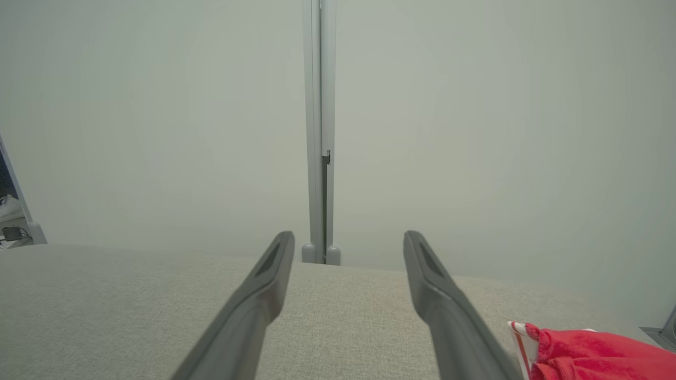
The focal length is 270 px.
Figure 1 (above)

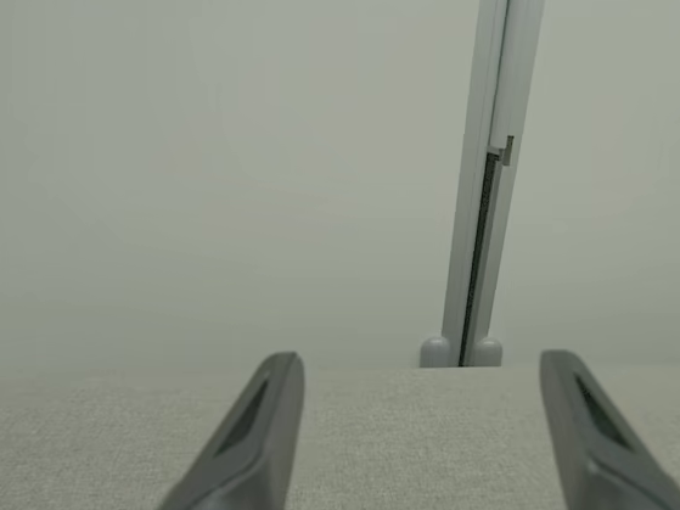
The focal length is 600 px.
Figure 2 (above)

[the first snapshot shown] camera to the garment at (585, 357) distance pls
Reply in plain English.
The garment at (585, 357) sits about 0.187 m away.
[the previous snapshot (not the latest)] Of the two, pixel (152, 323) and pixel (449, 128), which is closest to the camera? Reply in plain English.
Should be pixel (152, 323).
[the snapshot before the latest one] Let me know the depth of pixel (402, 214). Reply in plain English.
The depth is 0.673 m.
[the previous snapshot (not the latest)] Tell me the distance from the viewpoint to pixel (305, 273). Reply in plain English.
Looks like 0.400 m.
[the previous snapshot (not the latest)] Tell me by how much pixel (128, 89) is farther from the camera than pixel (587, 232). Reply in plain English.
Looks like 0.105 m.
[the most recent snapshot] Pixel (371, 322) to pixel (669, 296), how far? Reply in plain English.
About 0.408 m.
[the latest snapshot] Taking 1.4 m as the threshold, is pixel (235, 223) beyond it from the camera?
no
